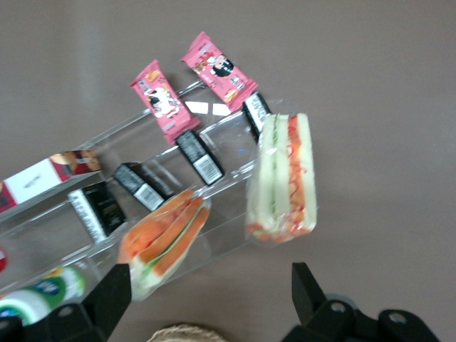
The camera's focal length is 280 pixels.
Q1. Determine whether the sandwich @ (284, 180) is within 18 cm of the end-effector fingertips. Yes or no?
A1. yes

